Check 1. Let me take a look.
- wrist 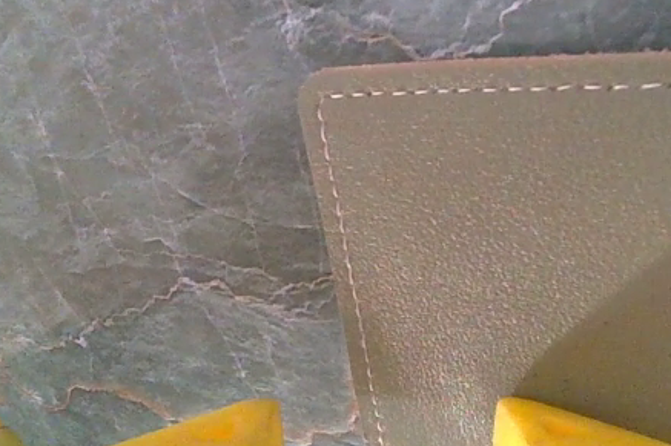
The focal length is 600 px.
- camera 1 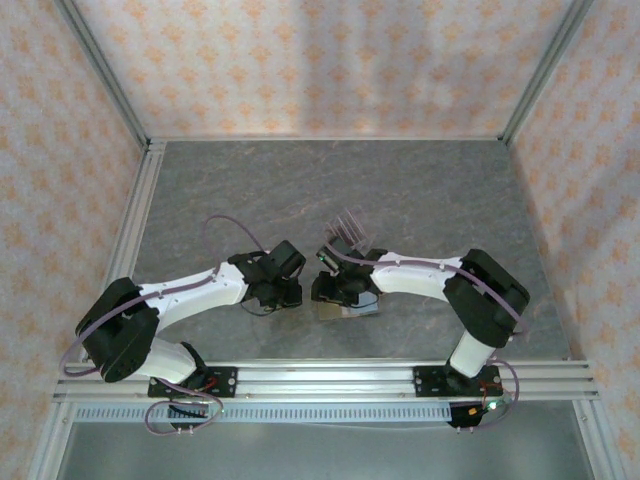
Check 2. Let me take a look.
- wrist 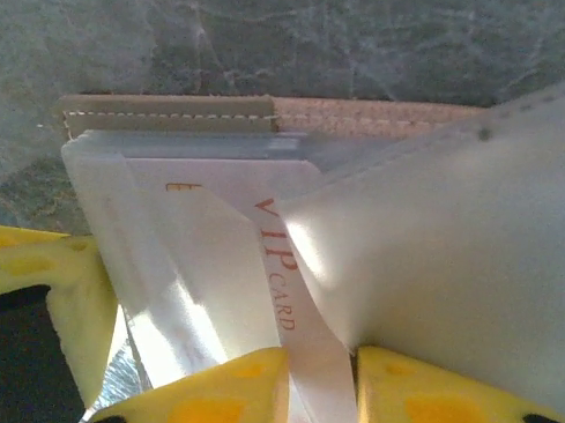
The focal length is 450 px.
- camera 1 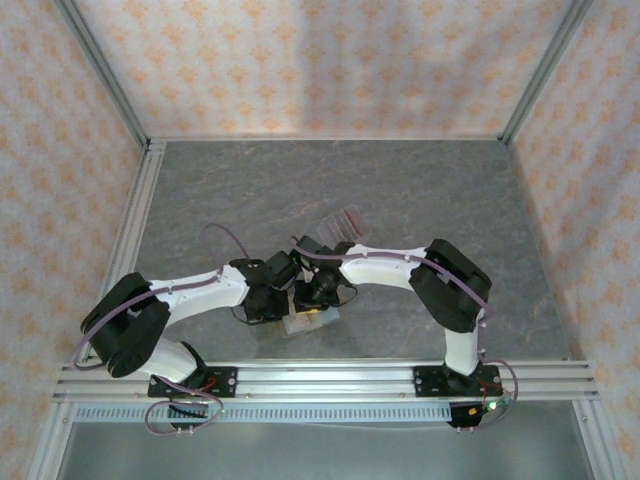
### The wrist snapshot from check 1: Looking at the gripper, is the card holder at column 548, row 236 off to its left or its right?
Right

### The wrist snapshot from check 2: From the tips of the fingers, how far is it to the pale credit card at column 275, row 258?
2.6cm

